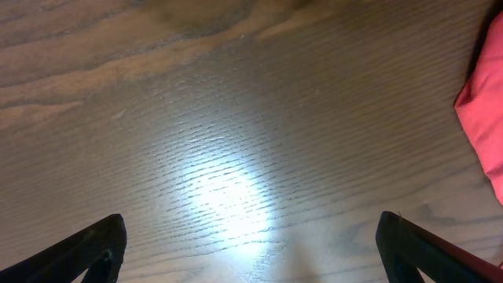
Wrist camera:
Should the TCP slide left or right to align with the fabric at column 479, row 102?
Right.
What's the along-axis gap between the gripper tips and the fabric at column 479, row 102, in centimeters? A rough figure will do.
12 cm more.
